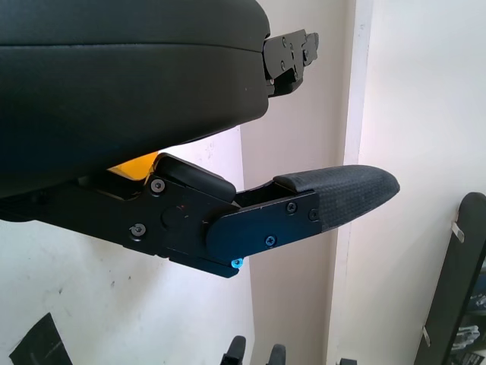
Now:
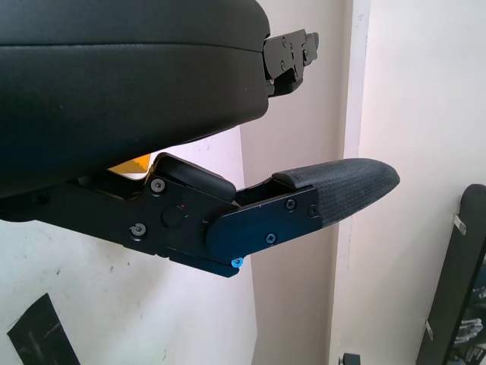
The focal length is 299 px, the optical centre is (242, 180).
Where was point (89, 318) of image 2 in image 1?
[91, 334]
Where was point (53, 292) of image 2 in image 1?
[55, 311]
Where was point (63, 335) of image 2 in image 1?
[65, 354]
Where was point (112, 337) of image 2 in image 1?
[113, 351]
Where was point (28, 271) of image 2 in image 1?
[30, 292]
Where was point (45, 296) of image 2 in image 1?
[47, 316]
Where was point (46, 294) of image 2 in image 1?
[48, 314]
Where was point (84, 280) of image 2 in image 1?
[86, 296]
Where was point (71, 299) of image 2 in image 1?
[73, 317]
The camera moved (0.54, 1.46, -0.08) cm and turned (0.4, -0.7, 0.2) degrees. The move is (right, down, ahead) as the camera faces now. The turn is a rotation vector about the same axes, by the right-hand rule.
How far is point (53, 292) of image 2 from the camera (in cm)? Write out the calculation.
Match in image 1: (55, 311)
Lens distortion: small
With the camera's turn undone = (55, 311) rotated by (-0.4, 0.7, -0.2) degrees = (60, 313)
Shift in y = 313 − 292 = 21 px
Pixels from centre = 313 − 180 = 133 px
Depth = (focal length × move down − pixels from centre × move ahead) ÷ shift = (299 × 1.46 − 133 × (-0.08)) ÷ 21 = (436.54 − (-10.64)) ÷ 21 = 447.18 ÷ 21 = 21.3 cm
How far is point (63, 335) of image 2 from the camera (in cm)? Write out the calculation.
Match in image 1: (65, 354)
Lens distortion: small
With the camera's turn undone = (65, 354) rotated by (-0.4, 0.7, -0.2) degrees = (70, 356)
Shift in y = 356 − 335 = 21 px
Pixels from centre = 356 − 180 = 176 px
Depth = (focal length × move down − pixels from centre × move ahead) ÷ shift = (299 × 1.46 − 176 × (-0.08)) ÷ 21 = (436.54 − (-14.08)) ÷ 21 = 450.62 ÷ 21 = 21.5 cm
